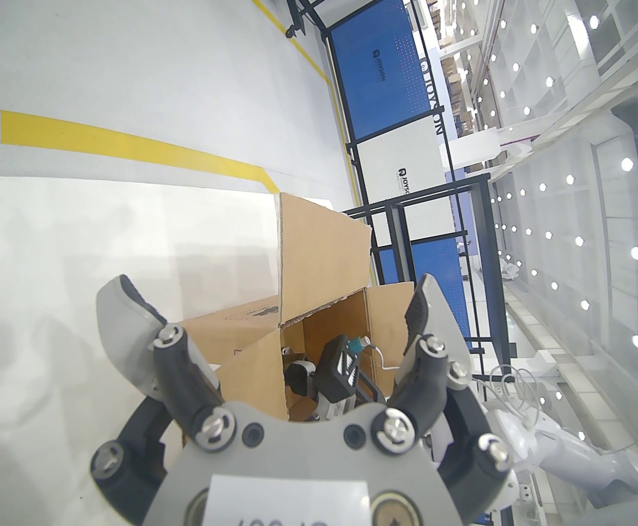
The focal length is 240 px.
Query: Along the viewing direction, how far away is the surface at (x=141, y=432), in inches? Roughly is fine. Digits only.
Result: 3
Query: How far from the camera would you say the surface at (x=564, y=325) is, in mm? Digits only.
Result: 3891
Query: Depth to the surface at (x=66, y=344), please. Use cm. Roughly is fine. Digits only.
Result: 20
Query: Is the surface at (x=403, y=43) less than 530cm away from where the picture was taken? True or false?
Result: true
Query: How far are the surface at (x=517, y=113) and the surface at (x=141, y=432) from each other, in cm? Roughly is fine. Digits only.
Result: 591
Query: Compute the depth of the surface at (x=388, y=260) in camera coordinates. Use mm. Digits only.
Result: 3006
